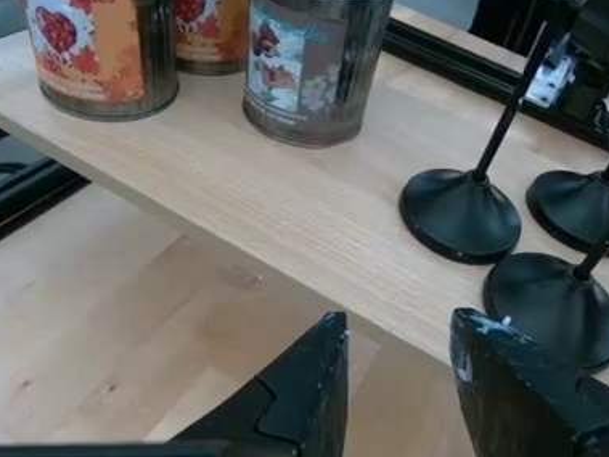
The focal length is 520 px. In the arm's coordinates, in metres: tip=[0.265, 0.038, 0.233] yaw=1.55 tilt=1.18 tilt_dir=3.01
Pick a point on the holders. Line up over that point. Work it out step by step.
Holders: at (463, 211)
Where the gripper would land: below the image
Gap right in the image ≈ 0.069 m
Gap up in the image ≈ 0.136 m
Image right, in the arm's axes = (cos(yaw), sin(yaw)) = (cos(1.55), sin(1.55)) = (0.021, 1.000)
Image up, in the arm's axes = (-sin(yaw), cos(yaw)) = (-1.000, 0.021)
Move = gap right * image right + gap up * image up = 0.069 * (0.021, 1.000) + 0.136 * (-1.000, 0.021) = (-0.135, 0.072) m
Target = tip + move = (0.265, 0.038) + (-0.135, 0.072) = (0.130, 0.110) m
Distance to move = sqrt((-0.135)^2 + 0.072^2) = 0.153 m
Lined up to begin with (within 0.02 m)? 0.153 >= 0.02, so no
